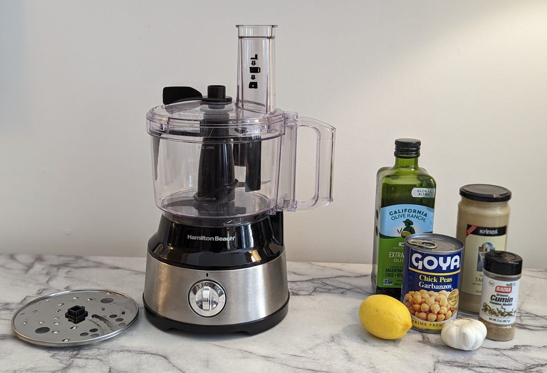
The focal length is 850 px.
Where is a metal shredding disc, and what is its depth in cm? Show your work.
Pixel: (65, 330)
Opposite edges: (11, 326), (137, 309)
Size in pixels = √((137 − 11)² + (326 − 309)²) = 127 px
Physical size ≈ 17.0 cm
Depth = focal length × physical size ÷ size in pixels = 850 × 17.0 ÷ 127 = 113.8 cm
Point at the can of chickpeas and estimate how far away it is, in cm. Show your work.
Pixel: (431, 280)
Opposite edges: (429, 332), (432, 233)
Size in pixels = √((432 − 429)² + (332 − 233)²) = 99 px
Physical size ≈ 13.1 cm
Depth = focal length × physical size ÷ size in pixels = 850 × 13.1 ÷ 99 = 112.5 cm
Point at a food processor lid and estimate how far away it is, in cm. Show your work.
Pixel: (210, 117)
Opposite edges: (148, 111), (283, 123)
Size in pixels = √((283 − 148)² + (123 − 111)²) = 136 px
Physical size ≈ 17.8 cm
Depth = focal length × physical size ÷ size in pixels = 850 × 17.8 ÷ 136 = 111.2 cm
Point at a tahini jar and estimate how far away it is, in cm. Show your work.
Pixel: (480, 235)
Opposite edges: (468, 312), (487, 185)
Size in pixels = √((487 − 468)² + (312 − 185)²) = 128 px
Physical size ≈ 17.6 cm
Depth = focal length × physical size ÷ size in pixels = 850 × 17.6 ÷ 128 = 116.9 cm
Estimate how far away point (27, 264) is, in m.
1.347
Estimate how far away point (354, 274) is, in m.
1.333
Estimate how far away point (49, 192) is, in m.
1.413
